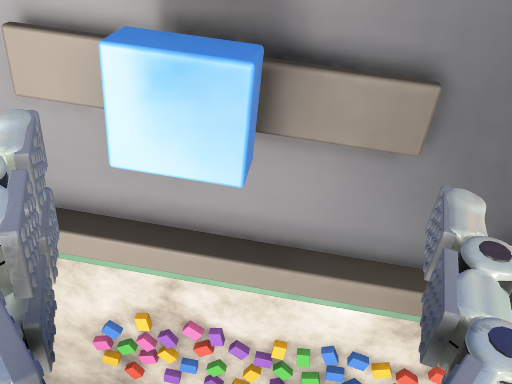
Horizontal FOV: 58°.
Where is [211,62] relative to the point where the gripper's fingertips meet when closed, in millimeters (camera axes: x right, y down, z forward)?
(-13, -48, 25)

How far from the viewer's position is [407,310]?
0.846 ft

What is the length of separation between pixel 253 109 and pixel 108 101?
58mm

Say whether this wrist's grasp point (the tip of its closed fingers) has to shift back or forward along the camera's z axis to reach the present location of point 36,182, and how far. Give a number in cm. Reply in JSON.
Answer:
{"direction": "back", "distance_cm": 2.8}

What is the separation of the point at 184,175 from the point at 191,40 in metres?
0.055

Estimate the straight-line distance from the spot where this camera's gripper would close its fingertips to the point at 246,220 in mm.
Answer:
124

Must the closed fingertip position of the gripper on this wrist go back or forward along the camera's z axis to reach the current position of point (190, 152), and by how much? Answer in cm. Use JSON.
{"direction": "forward", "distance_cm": 4.7}

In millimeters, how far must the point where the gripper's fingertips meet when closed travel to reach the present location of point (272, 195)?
112

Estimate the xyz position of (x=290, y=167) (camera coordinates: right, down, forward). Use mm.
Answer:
(18, -13, 246)

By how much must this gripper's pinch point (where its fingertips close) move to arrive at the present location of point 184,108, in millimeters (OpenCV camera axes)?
(-25, -33, 37)

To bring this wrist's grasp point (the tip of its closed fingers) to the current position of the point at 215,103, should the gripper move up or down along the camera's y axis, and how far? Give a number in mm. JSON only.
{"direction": "up", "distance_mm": 34}

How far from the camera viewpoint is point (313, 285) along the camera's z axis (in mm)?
258

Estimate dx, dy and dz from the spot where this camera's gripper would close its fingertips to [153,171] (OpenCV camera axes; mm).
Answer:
(-41, -9, 55)

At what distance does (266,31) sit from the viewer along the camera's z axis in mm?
210

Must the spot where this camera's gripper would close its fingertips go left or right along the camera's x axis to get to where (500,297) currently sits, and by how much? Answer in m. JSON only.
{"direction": "right", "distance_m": 0.060}

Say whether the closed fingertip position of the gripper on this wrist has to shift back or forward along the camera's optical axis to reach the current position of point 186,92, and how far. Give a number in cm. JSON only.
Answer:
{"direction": "forward", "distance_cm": 3.3}

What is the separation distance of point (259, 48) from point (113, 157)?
77 millimetres

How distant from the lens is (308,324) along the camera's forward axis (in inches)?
55.06

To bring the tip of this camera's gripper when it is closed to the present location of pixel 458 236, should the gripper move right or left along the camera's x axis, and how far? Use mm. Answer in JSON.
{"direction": "right", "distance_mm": 57}

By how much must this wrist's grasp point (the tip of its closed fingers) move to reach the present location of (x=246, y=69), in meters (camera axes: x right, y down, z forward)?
(0.000, -0.045, 0.024)
